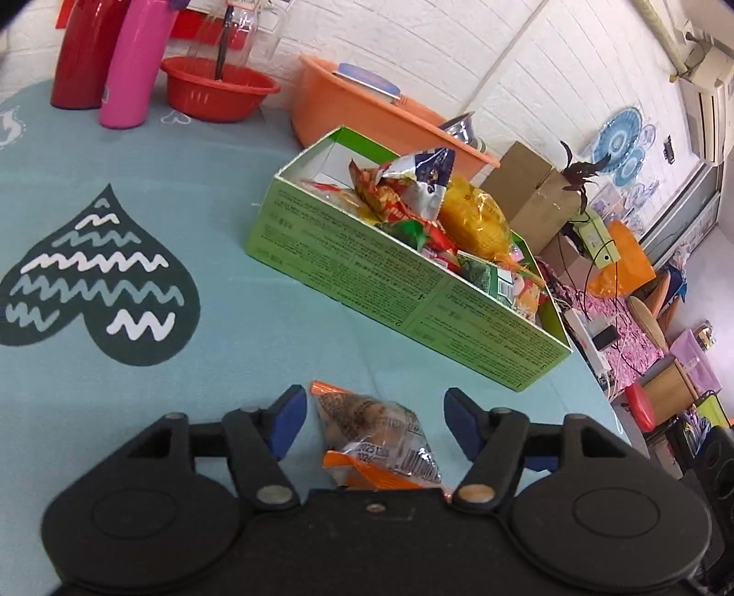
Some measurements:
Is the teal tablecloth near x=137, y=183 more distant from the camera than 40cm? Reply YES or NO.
NO.
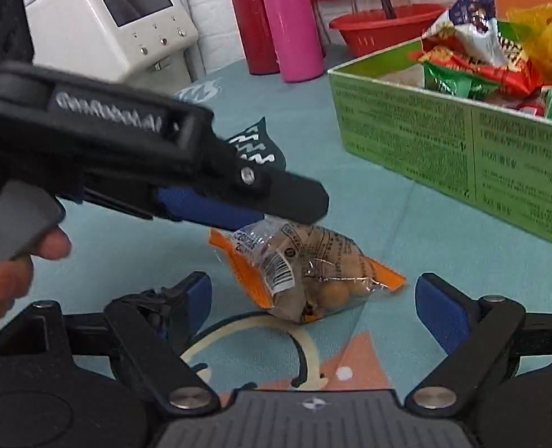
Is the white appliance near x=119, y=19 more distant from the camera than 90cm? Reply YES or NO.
NO.
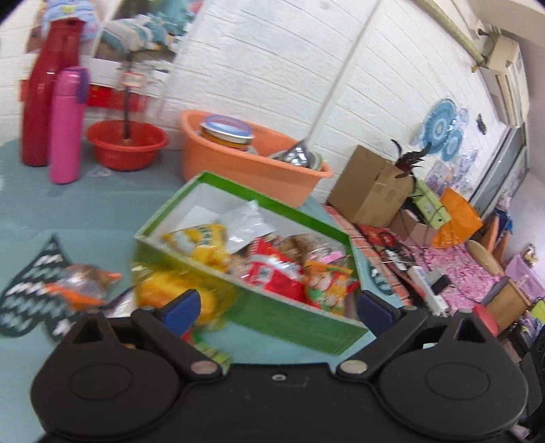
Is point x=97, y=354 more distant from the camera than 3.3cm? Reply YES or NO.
YES.
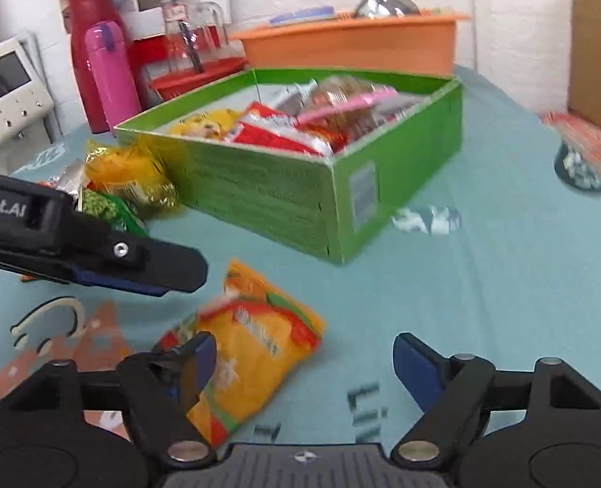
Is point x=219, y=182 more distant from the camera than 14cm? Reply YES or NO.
YES.
